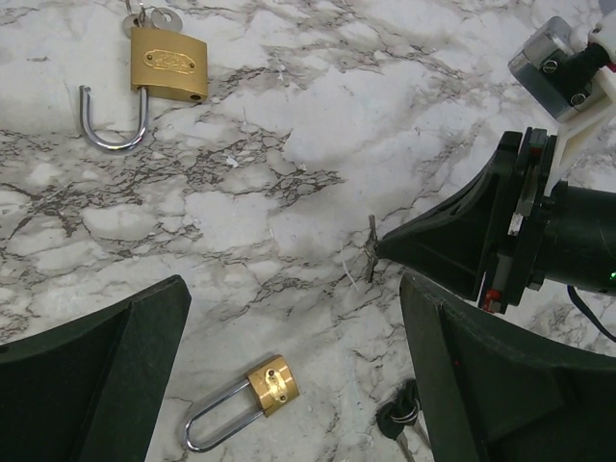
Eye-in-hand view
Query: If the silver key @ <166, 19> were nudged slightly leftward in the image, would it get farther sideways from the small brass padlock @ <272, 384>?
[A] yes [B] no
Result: A
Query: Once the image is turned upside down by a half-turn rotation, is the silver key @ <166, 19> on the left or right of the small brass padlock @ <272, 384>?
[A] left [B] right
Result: B
